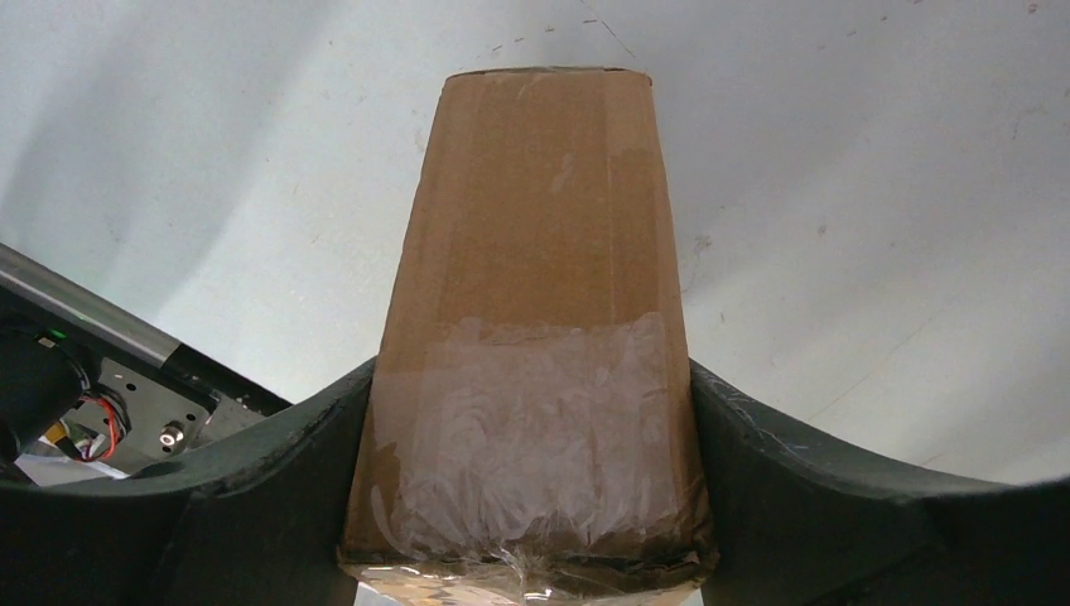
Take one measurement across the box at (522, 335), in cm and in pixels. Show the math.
True size ~ 7.1 cm
Endpoints: (384, 335), (684, 336)
Size in the image = sqrt((684 - 384)**2 + (336 - 335)**2) = 300 px
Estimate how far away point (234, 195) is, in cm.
29.8
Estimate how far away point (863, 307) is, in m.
0.348
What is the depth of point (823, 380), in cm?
37.9
